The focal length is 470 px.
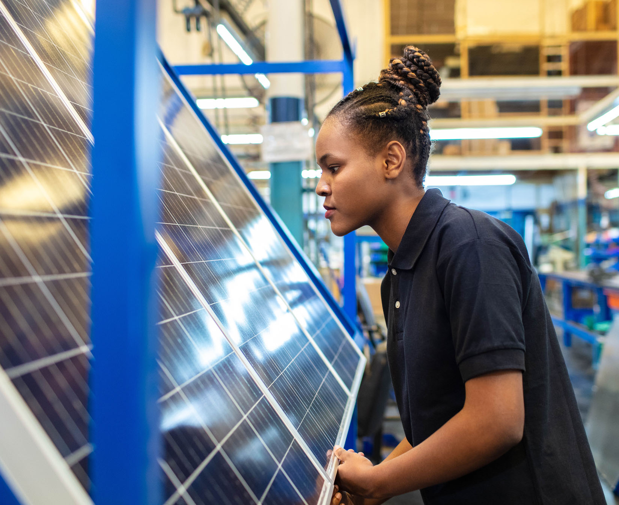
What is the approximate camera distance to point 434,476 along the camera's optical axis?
1007mm

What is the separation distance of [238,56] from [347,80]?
2.02 metres

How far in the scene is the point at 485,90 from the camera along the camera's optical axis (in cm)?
951

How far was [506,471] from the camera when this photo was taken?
42.3 inches

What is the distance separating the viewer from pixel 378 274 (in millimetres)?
14289

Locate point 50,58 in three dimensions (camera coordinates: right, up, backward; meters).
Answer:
(-0.63, 0.48, -1.16)

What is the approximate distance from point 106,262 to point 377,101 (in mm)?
976

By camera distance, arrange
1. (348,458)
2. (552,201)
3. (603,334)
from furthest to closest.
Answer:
1. (552,201)
2. (603,334)
3. (348,458)

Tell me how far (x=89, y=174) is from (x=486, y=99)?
39.0ft

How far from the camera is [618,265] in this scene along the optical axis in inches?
375

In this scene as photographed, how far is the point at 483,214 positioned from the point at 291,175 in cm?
335

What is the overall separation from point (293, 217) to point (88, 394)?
3755 millimetres

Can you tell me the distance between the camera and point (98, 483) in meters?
0.45

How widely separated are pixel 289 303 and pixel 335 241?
14.0 metres

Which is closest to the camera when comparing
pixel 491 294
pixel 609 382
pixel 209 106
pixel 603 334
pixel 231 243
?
pixel 491 294

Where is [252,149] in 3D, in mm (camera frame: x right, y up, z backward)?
(-1651, 3001, -13727)

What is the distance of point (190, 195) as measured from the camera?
1.47m

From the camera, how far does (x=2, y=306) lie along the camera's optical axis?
24.5 inches

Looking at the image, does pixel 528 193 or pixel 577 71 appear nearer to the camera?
pixel 577 71

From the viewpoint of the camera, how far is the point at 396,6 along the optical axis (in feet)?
37.3

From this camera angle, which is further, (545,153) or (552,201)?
(552,201)

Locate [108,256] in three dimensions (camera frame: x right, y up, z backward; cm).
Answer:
(-19, 0, -45)

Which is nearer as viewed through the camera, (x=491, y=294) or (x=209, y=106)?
(x=491, y=294)
